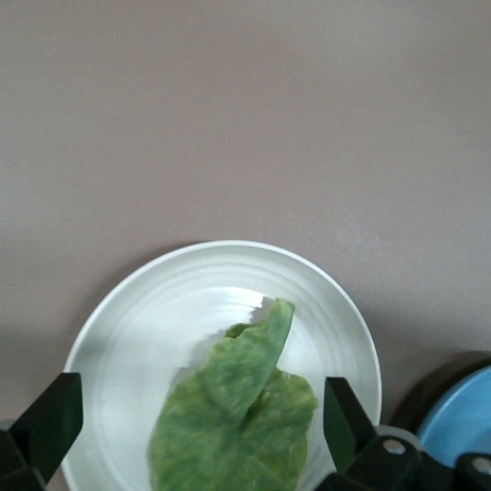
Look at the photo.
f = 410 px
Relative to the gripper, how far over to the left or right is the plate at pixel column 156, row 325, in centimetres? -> left: 4 centimetres
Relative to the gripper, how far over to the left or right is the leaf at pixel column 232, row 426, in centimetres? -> right: 1 centimetre
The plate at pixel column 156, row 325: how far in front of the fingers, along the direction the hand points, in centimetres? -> 9 centimetres
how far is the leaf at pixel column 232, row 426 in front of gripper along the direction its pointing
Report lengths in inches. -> 3 inches
